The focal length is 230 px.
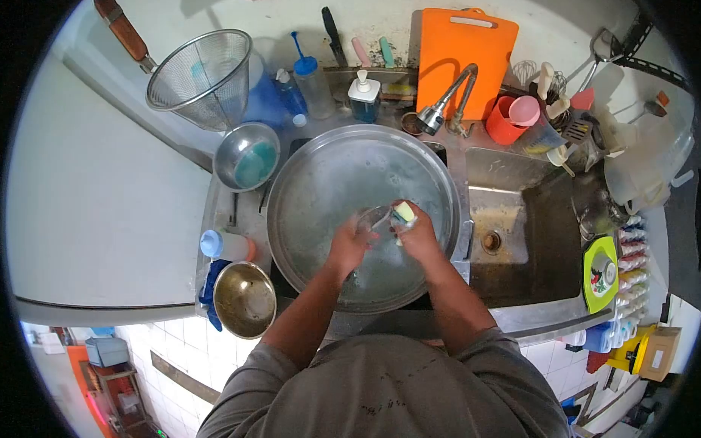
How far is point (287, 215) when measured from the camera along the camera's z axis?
1.978 ft

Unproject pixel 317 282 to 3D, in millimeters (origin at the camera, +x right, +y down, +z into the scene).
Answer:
(-63, 118, 419)

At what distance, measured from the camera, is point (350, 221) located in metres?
0.465

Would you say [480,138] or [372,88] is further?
[480,138]

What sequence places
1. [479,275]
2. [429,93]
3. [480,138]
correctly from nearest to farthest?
[429,93]
[480,138]
[479,275]

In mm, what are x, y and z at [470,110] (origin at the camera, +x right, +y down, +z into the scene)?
(387, -355, 620)

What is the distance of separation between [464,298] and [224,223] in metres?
0.646

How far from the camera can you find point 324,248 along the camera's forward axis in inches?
22.43

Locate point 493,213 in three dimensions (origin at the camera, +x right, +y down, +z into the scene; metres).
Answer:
(0.587, -0.025, 0.827)

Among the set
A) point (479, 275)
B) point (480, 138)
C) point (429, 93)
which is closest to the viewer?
point (429, 93)

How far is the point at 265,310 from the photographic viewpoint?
559 mm

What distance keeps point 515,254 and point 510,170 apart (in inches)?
13.46

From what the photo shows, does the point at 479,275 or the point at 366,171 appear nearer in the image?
the point at 366,171

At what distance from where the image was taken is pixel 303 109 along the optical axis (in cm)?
65.6

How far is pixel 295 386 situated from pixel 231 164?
23.88 inches

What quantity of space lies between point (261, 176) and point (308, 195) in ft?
0.523

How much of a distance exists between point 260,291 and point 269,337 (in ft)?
0.792

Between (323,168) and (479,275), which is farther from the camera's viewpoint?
(479,275)

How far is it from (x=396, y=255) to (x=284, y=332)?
0.321m

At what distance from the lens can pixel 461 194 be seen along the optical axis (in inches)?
22.20

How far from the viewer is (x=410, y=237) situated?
0.443 meters

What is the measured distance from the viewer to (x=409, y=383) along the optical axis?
23.2 cm

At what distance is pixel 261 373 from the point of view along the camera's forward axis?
26.3cm
